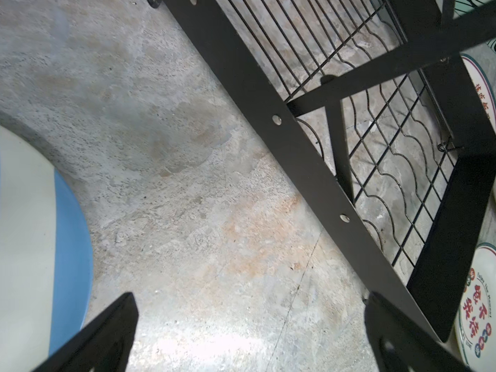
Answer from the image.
offset fingertips→the dish rack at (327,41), gripper frame, all three axes
Answer in cm. Say it as you would aloud.
Ten centimetres to the right, nine centimetres up and twenty-six centimetres forward.

